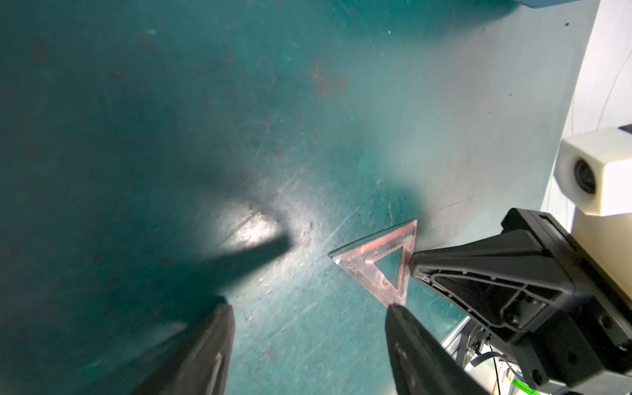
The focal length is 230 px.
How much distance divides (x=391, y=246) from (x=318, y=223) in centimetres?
7.2

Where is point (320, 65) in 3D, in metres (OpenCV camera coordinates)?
(0.002, -0.052, 0.093)

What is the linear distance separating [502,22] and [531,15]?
7.1cm

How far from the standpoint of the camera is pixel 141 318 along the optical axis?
2.97 inches

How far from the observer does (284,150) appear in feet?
0.30

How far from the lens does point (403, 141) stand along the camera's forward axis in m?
0.14

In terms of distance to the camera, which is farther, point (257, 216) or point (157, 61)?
point (257, 216)

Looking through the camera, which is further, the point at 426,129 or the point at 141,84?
the point at 426,129

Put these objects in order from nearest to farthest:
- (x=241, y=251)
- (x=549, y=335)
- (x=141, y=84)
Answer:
(x=141, y=84) < (x=241, y=251) < (x=549, y=335)

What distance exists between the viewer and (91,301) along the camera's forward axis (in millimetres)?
66

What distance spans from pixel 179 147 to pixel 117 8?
35 mm

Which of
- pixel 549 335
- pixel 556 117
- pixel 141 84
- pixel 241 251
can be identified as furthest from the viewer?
pixel 556 117

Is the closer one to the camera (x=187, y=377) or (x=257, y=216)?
(x=187, y=377)

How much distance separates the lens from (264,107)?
8.4 centimetres

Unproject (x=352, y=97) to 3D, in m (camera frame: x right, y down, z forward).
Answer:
(0.017, -0.045, 0.108)

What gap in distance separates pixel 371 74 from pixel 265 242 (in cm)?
9.1

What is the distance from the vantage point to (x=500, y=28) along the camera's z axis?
0.19m

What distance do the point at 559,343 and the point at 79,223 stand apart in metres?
0.24

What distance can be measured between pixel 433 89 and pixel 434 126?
2.3 centimetres

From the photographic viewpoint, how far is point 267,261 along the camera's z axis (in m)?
0.10

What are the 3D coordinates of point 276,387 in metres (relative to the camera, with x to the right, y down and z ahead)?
(-0.021, 0.095, 0.124)

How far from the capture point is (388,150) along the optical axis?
0.13 m

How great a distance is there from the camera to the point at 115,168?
0.204 feet
